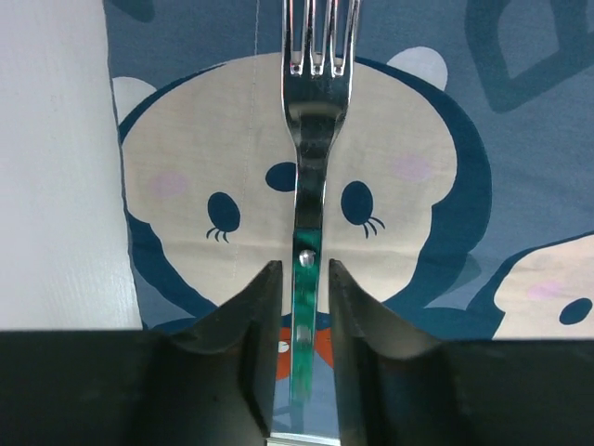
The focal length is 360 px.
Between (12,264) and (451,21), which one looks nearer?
(451,21)

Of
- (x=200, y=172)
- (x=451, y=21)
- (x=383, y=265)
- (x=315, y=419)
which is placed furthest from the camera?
(x=315, y=419)

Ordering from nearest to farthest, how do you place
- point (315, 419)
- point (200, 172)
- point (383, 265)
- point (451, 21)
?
point (451, 21), point (200, 172), point (383, 265), point (315, 419)

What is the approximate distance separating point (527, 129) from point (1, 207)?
0.220m

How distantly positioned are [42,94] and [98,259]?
3.12 inches

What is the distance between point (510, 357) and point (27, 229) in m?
0.199

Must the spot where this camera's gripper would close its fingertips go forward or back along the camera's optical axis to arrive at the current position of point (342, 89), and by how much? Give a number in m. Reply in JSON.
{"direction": "back", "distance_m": 0.026}

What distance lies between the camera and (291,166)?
0.461 feet

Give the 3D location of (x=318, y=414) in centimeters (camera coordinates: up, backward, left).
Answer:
(-13.4, -25.3, -1.2)

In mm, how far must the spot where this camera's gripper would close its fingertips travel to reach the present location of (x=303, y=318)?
31

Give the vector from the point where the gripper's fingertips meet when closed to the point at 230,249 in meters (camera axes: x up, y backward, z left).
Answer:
(0.007, -0.016, 0.033)

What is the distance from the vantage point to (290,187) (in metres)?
0.146

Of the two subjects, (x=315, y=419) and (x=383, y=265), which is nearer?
(x=383, y=265)

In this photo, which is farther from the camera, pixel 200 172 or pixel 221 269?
pixel 221 269

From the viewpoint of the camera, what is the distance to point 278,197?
0.488 ft

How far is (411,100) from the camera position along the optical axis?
0.412 feet

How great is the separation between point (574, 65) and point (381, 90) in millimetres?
62

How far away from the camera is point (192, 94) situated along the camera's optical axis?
0.127 meters

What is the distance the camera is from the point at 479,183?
14.2 cm

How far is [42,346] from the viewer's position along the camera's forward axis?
0.109 feet

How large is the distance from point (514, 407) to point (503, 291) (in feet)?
0.550

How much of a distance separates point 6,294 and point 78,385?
0.712 feet

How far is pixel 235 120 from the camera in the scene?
13.2 centimetres

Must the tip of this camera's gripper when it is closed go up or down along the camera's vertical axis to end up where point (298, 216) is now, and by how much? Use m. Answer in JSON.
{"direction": "up", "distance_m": 0.022}

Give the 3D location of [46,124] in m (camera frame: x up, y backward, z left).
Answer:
(0.038, -0.136, 0.097)

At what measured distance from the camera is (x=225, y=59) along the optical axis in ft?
0.394

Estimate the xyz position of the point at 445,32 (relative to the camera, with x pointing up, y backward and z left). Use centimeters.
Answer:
(6.0, -11.3, -4.5)
